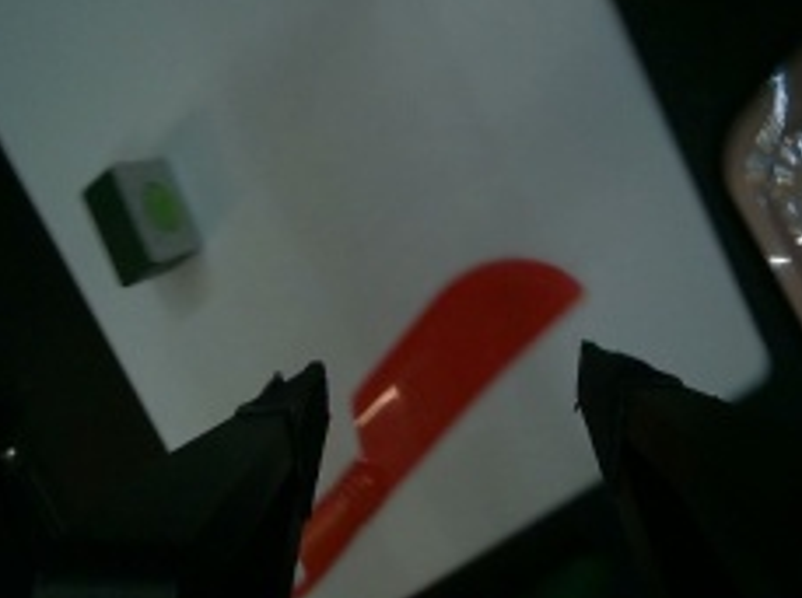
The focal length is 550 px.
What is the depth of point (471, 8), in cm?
22.2
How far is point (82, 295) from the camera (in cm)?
28.7
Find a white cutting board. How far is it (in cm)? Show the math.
Location: (365, 89)
Edge pixels: (85, 295), (612, 11)
Size in pixels = sqrt((612 - 85)**2 + (295 - 11)**2) = 599 px
Physical size ~ 27.5 cm
Depth = focal length * physical size / size in pixels = 550 * 27.5 / 599 = 25.3 cm
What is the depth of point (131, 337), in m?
0.29
